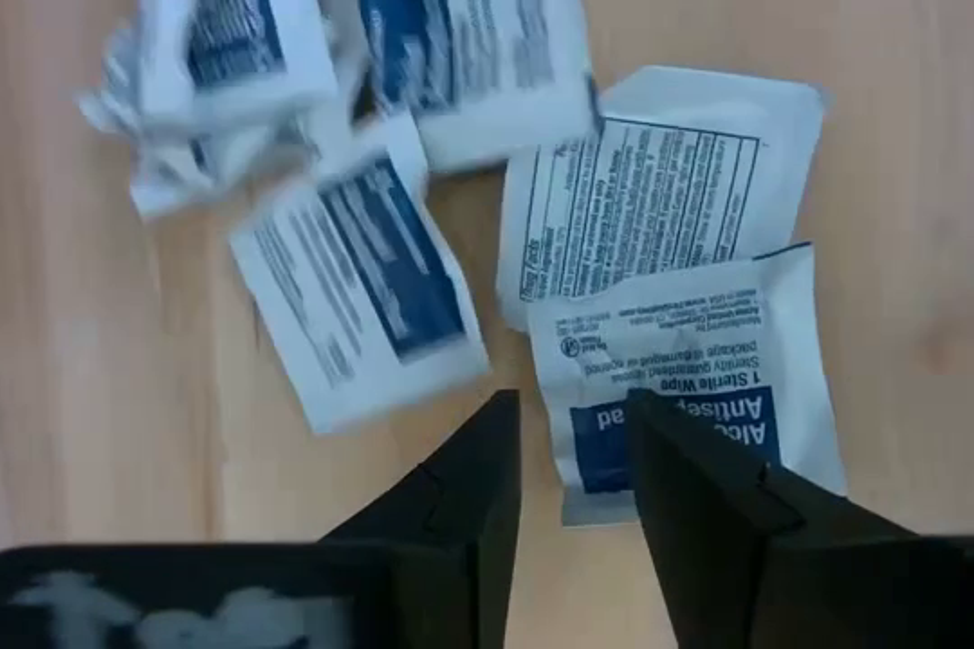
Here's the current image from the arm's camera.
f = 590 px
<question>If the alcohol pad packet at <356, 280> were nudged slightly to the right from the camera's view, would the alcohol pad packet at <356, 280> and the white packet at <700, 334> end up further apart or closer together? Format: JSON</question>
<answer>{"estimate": "closer together"}</answer>
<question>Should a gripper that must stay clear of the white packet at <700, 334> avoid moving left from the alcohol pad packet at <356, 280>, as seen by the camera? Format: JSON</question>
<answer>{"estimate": "no"}</answer>
